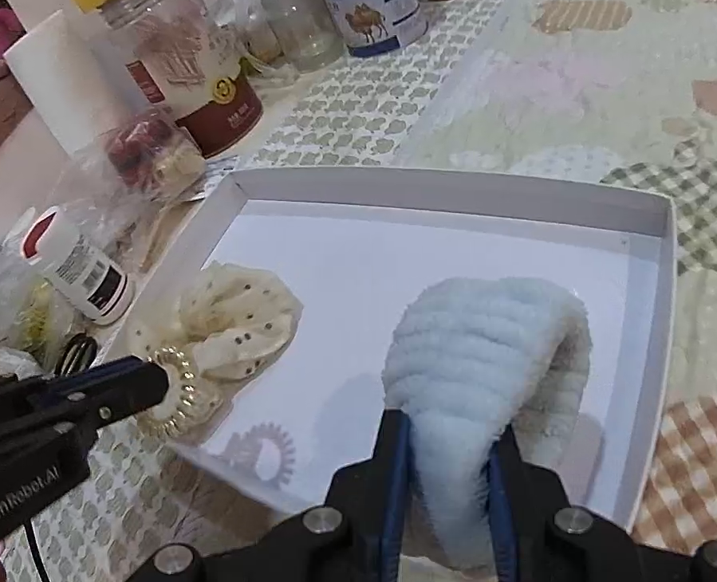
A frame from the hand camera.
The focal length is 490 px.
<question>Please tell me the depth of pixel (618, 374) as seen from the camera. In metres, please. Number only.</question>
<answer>0.209</answer>
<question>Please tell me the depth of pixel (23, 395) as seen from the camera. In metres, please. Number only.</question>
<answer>0.177</answer>
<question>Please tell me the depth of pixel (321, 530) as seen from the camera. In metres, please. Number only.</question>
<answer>0.073</answer>
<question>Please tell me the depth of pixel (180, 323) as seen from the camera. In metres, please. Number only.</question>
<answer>0.316</answer>
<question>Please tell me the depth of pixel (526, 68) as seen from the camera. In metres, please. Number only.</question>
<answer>0.390</answer>
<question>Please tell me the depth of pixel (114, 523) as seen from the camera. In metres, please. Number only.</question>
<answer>0.276</answer>
